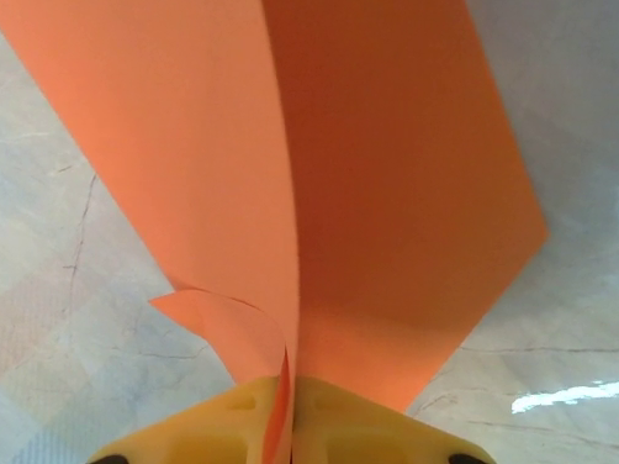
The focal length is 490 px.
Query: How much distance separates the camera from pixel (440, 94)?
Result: about 6.7 centimeters
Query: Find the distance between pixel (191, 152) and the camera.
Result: about 9.6 centimeters
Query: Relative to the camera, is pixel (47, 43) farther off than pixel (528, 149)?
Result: yes
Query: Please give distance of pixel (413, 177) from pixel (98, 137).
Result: about 7.7 centimeters
